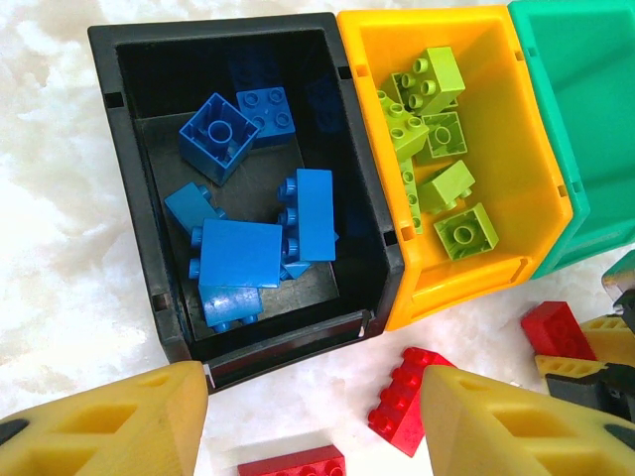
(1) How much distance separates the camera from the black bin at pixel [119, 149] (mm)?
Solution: 166
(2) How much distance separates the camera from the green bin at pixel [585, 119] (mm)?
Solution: 322
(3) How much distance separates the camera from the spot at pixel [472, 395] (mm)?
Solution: 74
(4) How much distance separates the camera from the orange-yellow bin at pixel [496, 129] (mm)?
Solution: 262
